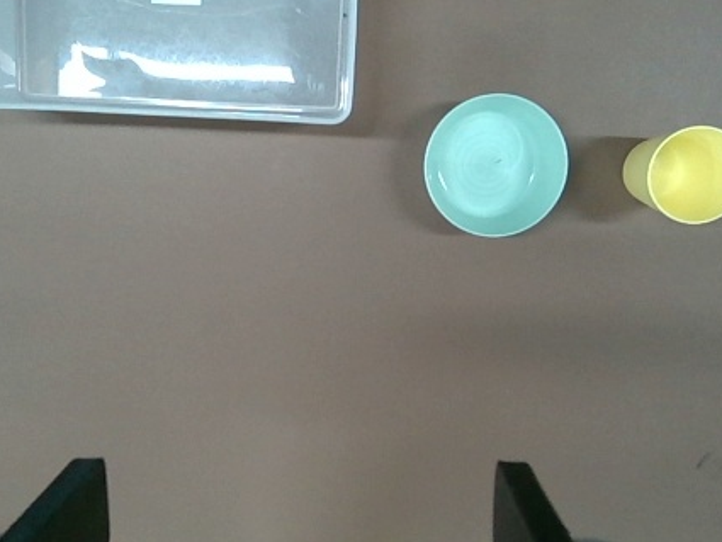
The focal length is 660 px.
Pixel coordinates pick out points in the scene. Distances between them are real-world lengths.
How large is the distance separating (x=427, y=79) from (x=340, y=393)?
303 millimetres

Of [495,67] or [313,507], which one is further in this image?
[313,507]

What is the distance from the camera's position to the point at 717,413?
634mm

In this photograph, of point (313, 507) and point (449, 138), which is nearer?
point (449, 138)

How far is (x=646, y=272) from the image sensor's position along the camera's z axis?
0.61 meters

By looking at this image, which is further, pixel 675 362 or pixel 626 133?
pixel 675 362

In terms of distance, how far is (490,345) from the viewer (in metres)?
0.62

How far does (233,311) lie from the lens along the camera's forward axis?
621 millimetres

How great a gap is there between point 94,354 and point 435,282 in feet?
1.10

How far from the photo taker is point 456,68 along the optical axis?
578 millimetres

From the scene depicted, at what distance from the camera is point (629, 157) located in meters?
0.58

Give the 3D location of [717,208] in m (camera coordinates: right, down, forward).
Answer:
(0.286, -0.051, 0.533)

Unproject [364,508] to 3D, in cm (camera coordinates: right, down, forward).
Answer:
(0.3, 23.5, 65.7)

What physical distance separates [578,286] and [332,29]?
322 millimetres

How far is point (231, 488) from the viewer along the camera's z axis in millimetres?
656

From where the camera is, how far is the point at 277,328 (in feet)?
2.05

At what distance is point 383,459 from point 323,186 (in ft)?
0.89

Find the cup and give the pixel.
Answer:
(697,174)
